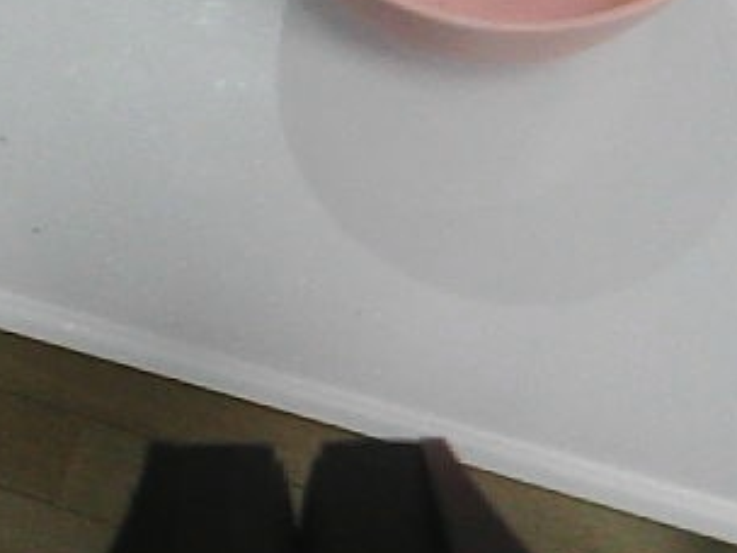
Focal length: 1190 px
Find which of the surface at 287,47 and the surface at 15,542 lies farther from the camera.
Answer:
The surface at 15,542.
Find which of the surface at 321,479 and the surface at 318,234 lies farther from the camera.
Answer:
The surface at 318,234.
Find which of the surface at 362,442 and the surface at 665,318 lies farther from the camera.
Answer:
The surface at 665,318.
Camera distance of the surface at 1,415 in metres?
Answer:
1.085 m.
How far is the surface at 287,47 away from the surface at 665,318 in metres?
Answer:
0.130 m.
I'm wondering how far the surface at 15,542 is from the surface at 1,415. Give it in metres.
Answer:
0.114 m.
